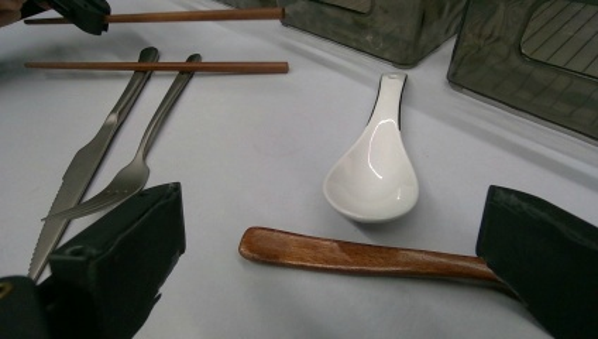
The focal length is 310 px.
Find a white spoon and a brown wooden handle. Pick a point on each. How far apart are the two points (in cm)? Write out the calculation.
White spoon: pixel (370, 182), depth ~ 14.5 cm
Brown wooden handle: pixel (271, 246), depth ~ 13.8 cm
Gap across the image ~ 5.4 cm
Depth gap = 14.5 - 13.8 = 0.7 cm
Total distance = sqrt(gap across the image**2 + depth gap**2) = sqrt(5.4**2 + 0.7**2) = 5.4 cm
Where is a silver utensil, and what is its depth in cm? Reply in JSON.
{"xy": [130, 180], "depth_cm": 18.5}
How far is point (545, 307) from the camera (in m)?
0.067
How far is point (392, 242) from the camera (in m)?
0.137
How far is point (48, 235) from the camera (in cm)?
16.6
